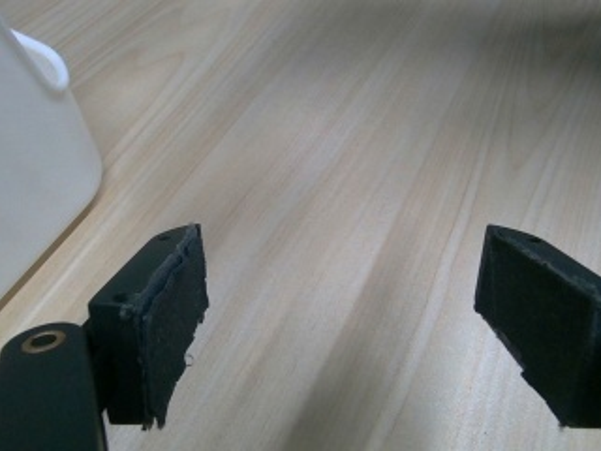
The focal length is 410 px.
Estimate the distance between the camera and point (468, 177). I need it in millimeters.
176
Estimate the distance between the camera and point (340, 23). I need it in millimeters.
222
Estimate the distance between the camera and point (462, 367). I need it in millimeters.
138
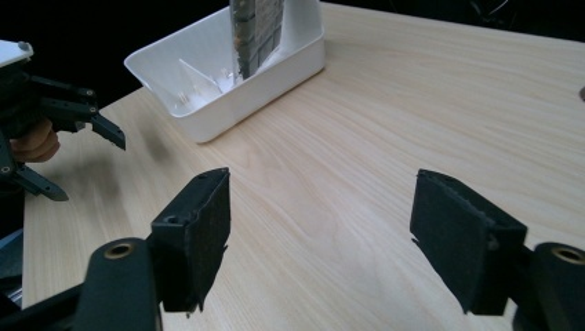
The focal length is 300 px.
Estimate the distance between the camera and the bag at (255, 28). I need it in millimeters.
342
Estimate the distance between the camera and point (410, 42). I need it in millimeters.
414
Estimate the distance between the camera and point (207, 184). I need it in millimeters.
87
